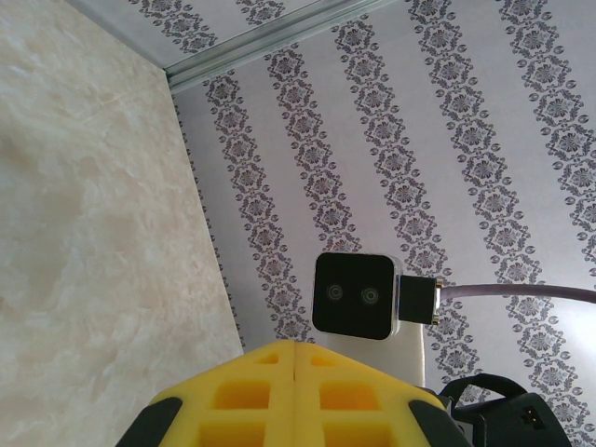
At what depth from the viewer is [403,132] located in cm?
64.1

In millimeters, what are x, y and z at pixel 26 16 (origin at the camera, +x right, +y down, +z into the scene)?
(-273, -217, 374)

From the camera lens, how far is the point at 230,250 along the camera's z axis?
2.337 feet

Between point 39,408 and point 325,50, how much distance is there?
663 millimetres

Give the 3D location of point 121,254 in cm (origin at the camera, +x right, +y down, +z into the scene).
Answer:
(-19.0, 3.1, 40.6)

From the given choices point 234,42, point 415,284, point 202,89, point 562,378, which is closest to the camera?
point 415,284

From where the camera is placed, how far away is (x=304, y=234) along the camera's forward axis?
0.681 meters

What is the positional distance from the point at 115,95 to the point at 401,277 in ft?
1.525

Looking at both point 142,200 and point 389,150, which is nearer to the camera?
point 142,200

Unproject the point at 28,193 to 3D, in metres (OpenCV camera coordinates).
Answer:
(-0.228, -0.029, 0.314)

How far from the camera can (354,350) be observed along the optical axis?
18.8 cm

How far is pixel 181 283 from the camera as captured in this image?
503mm

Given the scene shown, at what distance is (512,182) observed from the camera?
599mm

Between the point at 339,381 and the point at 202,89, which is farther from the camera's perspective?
the point at 202,89

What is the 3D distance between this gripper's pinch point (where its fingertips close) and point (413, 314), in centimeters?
10.5

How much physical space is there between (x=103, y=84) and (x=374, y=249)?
485 millimetres

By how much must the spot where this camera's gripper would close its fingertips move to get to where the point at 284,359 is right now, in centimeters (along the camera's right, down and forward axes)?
(-0.2, -0.5, -1.4)

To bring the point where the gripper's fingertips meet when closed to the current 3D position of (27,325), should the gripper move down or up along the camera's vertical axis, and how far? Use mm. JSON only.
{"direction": "down", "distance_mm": 42}

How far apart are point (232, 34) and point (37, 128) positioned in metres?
0.443

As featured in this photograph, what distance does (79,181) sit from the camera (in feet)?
1.234

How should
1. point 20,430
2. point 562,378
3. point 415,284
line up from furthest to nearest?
point 562,378 > point 20,430 > point 415,284

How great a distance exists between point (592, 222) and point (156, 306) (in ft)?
2.162

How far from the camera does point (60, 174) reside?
0.354 metres

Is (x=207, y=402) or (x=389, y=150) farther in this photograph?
(x=389, y=150)

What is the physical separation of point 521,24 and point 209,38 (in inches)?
21.06

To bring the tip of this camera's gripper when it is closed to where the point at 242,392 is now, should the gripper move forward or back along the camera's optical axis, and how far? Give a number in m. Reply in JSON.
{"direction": "back", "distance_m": 0.022}

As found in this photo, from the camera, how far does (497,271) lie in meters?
0.603
